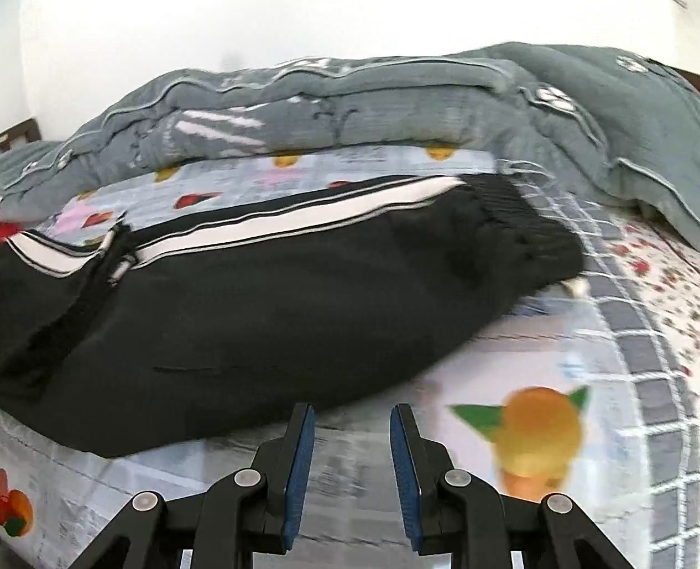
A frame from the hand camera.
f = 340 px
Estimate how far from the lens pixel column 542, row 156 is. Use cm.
I'd say 43.9 cm.
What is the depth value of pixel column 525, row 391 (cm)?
Maybe 16.2 cm.
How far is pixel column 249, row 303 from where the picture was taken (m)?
0.215 m.
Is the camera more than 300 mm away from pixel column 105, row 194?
yes
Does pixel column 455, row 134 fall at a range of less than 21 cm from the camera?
no
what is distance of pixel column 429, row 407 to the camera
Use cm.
16.3 cm.
